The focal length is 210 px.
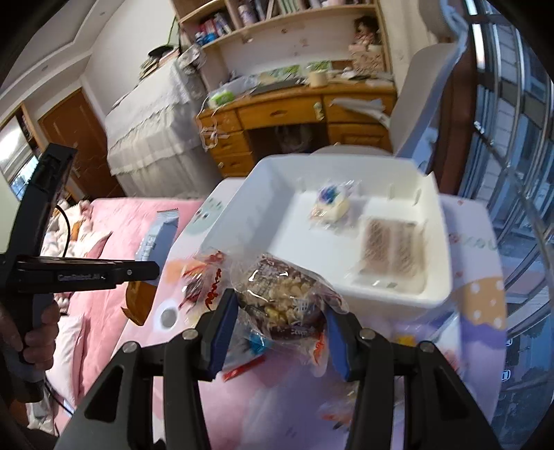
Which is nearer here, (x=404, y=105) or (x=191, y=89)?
(x=404, y=105)

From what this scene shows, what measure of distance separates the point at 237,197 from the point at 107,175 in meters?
3.35

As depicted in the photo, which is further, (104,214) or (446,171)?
(104,214)

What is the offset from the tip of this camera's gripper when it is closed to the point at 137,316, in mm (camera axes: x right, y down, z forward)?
(-128, 35, 24)

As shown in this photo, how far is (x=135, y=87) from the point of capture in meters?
1.25

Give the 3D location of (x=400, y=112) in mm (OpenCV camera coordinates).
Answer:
(405, -415, 524)

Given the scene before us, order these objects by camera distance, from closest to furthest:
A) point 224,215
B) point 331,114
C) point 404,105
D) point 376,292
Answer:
1. point 376,292
2. point 224,215
3. point 404,105
4. point 331,114

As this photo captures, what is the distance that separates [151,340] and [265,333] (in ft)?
1.08

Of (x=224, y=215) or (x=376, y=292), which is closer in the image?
(x=376, y=292)

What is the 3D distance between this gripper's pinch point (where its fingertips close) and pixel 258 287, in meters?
0.02

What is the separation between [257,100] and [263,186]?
819mm

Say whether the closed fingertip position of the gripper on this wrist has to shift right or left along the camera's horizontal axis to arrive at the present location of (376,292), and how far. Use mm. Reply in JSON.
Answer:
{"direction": "right", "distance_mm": 93}

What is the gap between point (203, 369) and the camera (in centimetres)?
6.2

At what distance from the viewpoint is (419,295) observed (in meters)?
0.22

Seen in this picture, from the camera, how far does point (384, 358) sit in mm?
59

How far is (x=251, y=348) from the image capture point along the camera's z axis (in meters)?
0.24

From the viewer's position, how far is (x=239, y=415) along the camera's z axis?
20.2 centimetres

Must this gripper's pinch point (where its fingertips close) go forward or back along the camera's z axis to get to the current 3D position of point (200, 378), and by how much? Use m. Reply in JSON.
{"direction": "back", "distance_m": 0.066}

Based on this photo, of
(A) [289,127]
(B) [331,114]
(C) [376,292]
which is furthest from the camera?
(A) [289,127]

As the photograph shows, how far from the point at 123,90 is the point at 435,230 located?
2605 millimetres

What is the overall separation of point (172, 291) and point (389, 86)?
1094 millimetres

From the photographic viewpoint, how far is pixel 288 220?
395 millimetres

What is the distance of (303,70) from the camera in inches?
44.19

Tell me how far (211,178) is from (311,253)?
54.82 inches

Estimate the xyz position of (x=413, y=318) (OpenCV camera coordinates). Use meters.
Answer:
(0.165, 0.098, 0.206)

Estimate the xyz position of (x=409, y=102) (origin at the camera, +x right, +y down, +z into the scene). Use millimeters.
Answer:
(366, -378, 413)

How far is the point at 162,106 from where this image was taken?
3.761ft
